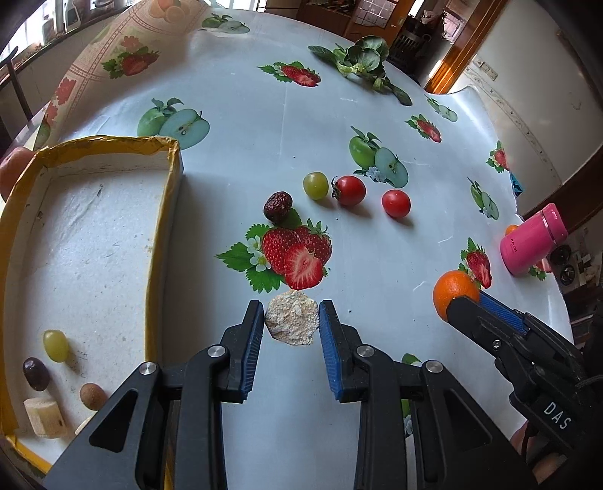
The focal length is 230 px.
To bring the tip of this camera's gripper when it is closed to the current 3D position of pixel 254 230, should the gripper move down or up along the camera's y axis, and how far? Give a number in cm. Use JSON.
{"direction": "up", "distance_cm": 4.9}

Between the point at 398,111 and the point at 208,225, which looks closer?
the point at 208,225

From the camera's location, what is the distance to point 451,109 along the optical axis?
405 millimetres

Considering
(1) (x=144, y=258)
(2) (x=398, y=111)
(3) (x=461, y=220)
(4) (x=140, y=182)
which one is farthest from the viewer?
(2) (x=398, y=111)

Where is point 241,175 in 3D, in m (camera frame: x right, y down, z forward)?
(-0.047, -0.068, 0.210)

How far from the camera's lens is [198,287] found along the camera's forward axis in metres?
0.161

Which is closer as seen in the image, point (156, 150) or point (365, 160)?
point (156, 150)

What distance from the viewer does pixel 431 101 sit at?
404 mm

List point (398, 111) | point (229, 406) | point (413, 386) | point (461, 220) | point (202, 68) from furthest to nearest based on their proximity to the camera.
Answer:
point (398, 111)
point (461, 220)
point (202, 68)
point (229, 406)
point (413, 386)

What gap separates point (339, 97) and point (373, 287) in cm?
26.5

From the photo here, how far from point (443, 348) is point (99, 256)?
32.4cm

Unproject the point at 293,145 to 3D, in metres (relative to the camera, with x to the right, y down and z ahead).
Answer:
(0.004, -0.111, 0.236)

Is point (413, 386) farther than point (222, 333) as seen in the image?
No

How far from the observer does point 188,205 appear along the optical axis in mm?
186

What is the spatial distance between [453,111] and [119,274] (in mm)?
703

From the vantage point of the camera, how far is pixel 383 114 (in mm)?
306

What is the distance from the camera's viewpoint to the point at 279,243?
0.632 feet

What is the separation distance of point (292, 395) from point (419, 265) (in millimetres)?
176

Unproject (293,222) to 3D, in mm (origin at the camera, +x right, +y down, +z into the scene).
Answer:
(3, -21, 204)

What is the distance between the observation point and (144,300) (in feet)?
0.468

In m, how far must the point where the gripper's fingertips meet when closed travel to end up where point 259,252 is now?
0.067

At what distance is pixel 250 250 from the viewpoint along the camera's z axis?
18.4 cm

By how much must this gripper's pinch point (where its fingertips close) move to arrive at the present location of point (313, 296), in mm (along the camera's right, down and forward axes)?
(18, 4, 49)

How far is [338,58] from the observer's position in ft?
1.059

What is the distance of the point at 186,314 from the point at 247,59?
0.337m

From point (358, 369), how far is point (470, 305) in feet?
0.262

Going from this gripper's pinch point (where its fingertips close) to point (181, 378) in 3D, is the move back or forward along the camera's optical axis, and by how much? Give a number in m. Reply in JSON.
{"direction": "back", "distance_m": 0.063}
